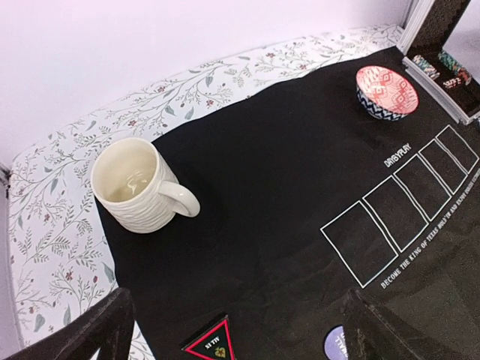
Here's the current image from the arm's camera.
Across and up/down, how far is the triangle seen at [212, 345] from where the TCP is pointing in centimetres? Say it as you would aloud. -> left: three centimetres / down: nineteen centimetres
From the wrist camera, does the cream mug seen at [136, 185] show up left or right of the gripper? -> left
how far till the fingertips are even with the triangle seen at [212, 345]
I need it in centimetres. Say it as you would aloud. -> seven centimetres
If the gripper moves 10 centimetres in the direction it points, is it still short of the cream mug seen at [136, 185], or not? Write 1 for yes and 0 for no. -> 1
